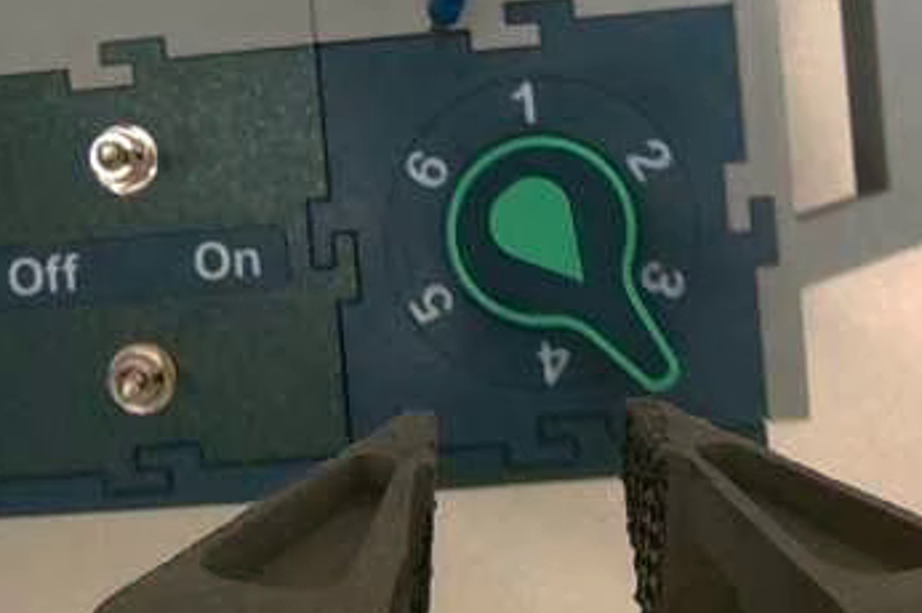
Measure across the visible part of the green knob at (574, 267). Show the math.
Real span ≈ 3.7 cm
Edges: (544, 329), (621, 176)
Span in the image = √((621 - 544)² + (329 - 176)²) = 171 px
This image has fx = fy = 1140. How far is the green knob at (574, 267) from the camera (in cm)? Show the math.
Depth = focal length × real span / span in the image = 1140 × 3.7 / 171 = 24.7 cm
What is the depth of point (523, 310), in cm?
25.1
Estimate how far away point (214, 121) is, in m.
0.276
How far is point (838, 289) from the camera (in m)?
0.352
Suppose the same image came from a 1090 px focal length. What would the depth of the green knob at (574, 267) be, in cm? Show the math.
Depth = focal length × real span / span in the image = 1090 × 3.7 / 171 = 23.6 cm
